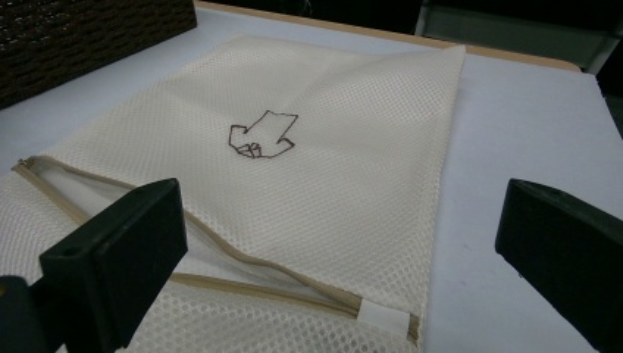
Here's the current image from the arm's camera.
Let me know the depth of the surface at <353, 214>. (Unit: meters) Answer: ~0.213 meters
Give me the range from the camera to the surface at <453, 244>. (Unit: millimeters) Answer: ~199 millimeters
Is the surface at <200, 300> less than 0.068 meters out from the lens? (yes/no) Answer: no
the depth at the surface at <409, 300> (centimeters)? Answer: ~16.7 centimeters
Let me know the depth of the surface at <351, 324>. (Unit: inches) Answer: ~6.1 inches
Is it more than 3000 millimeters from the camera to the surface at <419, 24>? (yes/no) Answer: no
